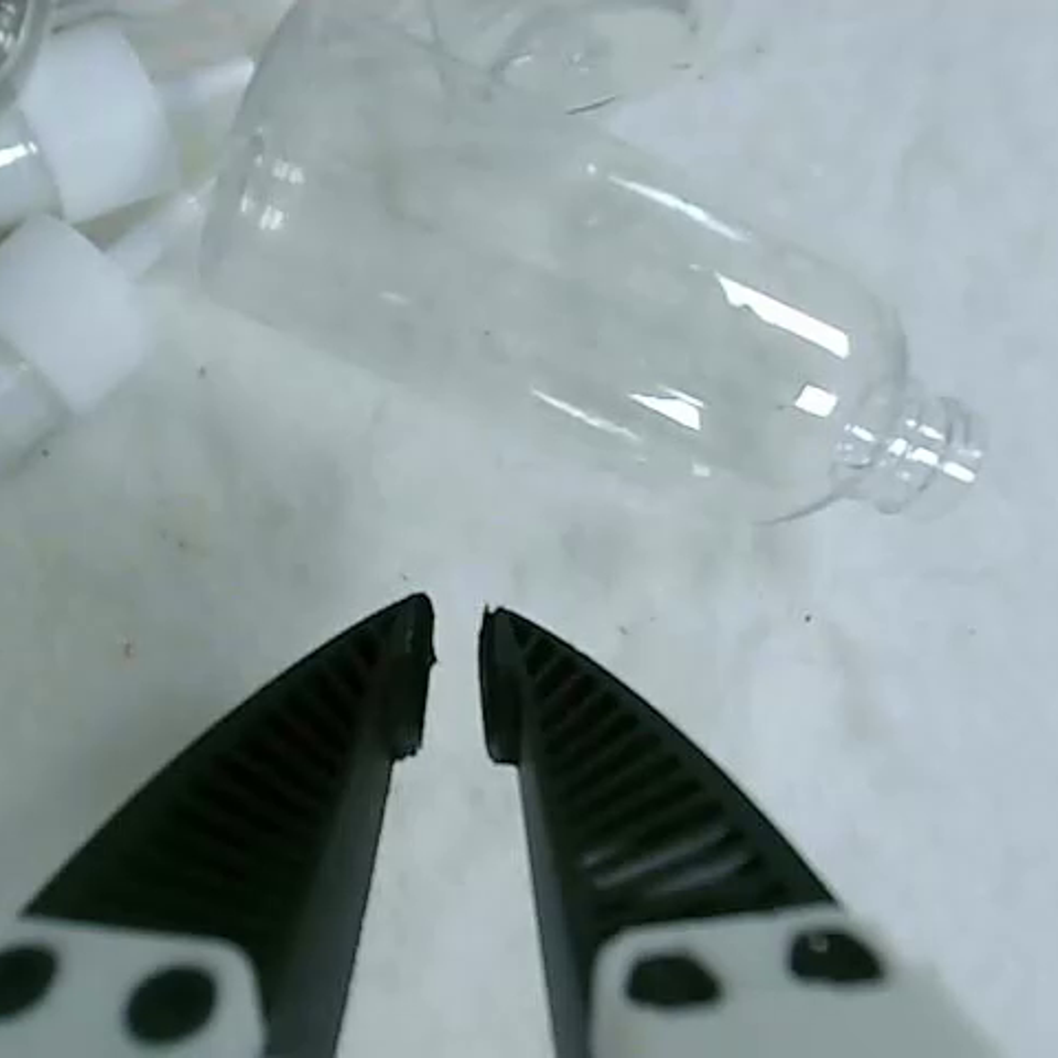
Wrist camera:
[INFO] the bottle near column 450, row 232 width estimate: 55 mm
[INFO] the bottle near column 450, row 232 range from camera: 169 mm
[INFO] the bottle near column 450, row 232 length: 149 mm
